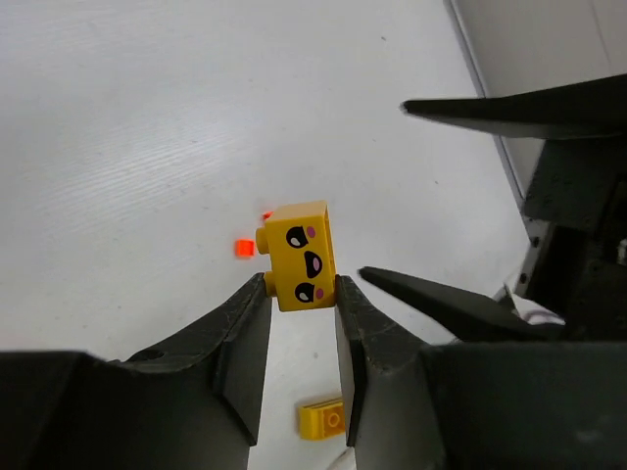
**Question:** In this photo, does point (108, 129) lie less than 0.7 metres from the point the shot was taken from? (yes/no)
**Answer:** Yes.

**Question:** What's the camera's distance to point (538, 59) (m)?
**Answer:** 0.599

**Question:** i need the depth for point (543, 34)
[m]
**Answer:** 0.578

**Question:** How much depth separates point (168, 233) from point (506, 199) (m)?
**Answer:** 0.295

